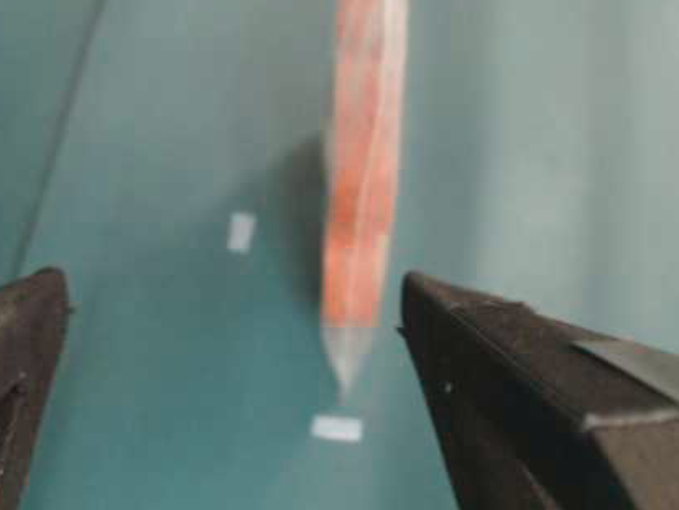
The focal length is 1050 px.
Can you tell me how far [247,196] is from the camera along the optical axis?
438 millimetres

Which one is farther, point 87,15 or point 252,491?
point 87,15

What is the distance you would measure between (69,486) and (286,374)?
0.290 feet

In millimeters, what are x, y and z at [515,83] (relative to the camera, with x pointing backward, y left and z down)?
(-488, -81, -79)

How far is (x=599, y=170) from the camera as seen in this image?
46.4 cm

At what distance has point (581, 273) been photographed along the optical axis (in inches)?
16.91

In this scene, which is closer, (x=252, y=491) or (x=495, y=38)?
(x=252, y=491)

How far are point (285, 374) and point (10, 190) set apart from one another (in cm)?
14.7

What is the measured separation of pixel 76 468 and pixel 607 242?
231mm

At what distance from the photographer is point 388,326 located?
40.7cm

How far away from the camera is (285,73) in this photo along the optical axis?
0.482 metres

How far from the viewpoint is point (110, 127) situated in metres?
0.457

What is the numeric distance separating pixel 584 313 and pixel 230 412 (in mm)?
145

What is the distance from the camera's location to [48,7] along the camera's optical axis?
0.498 metres

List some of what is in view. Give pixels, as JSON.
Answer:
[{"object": "edge-on bag", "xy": [367, 134]}]

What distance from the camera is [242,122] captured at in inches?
18.25

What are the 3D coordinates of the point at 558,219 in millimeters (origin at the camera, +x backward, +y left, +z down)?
(-445, -91, -15)
